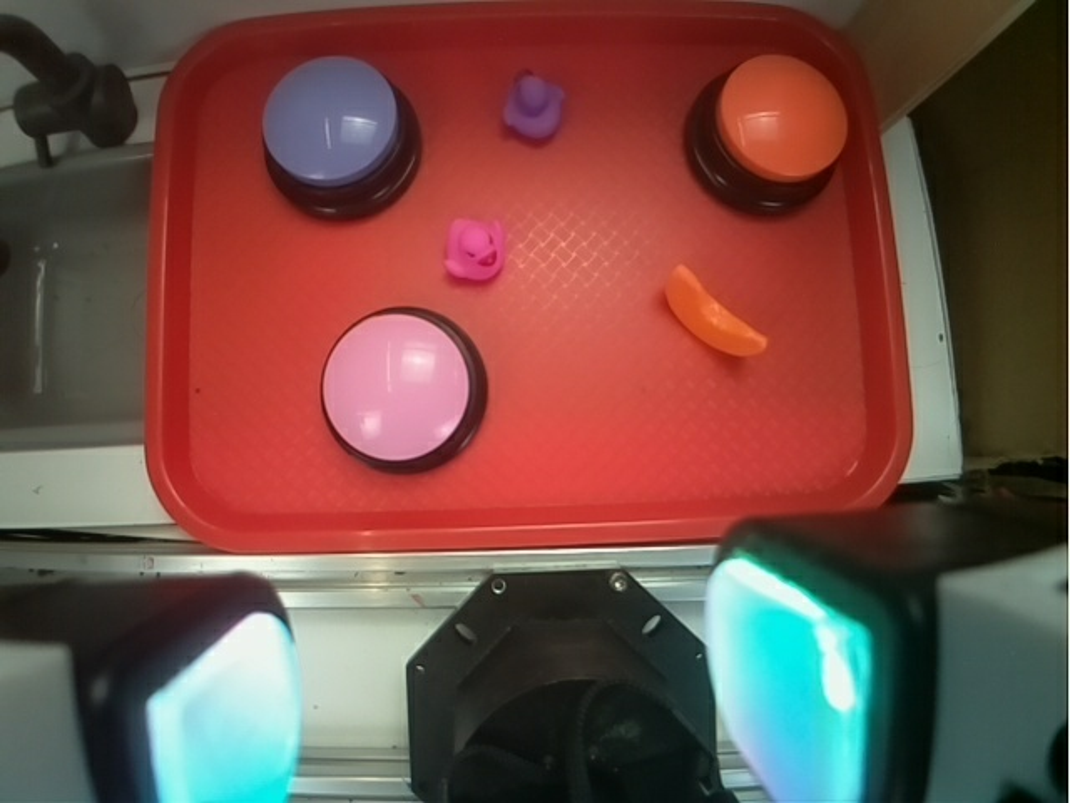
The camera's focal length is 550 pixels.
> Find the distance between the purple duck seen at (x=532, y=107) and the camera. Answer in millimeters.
About 300 mm from the camera.
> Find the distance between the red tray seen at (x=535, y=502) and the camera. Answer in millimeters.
About 301 mm from the camera.
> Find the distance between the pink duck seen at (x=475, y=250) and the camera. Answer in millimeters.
About 286 mm from the camera.
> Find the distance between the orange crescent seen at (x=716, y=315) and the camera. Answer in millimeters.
About 288 mm from the camera.
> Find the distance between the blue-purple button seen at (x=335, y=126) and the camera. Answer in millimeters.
About 278 mm from the camera.
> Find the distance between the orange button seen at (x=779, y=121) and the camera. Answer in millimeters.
About 281 mm from the camera.
